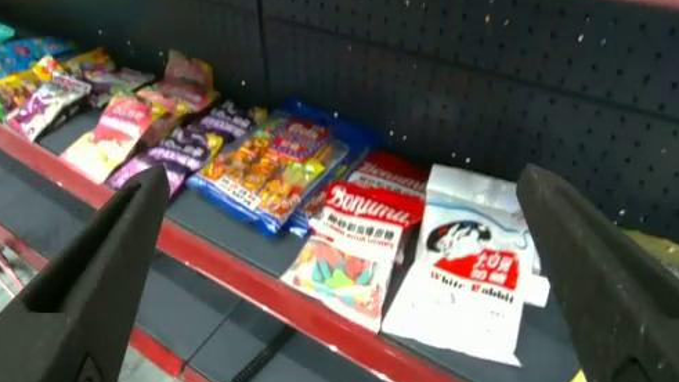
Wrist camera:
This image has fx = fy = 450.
Estimate how far from the lens the spot at (x=517, y=319) is. (Unit: centimeters)
49.0 cm.
Is the spot at (x=588, y=44) nearer than 21 cm to the camera or not?
No.
Order the spot at (x=617, y=359) and the spot at (x=156, y=327) by distance to the camera: which is closest?
The spot at (x=617, y=359).
From the spot at (x=617, y=359), how far is the spot at (x=156, y=327) in centimeters?
98.0 cm.
Now determine: the spot at (x=298, y=116) or the spot at (x=596, y=24), which is farther from the camera?
The spot at (x=298, y=116).
How far into the scene is the spot at (x=76, y=103), counting from the camera in centimeters?
78.0 cm.
Find the distance between the spot at (x=588, y=44) and the spot at (x=517, y=319). (Unit: centimeters)
29.9 cm.
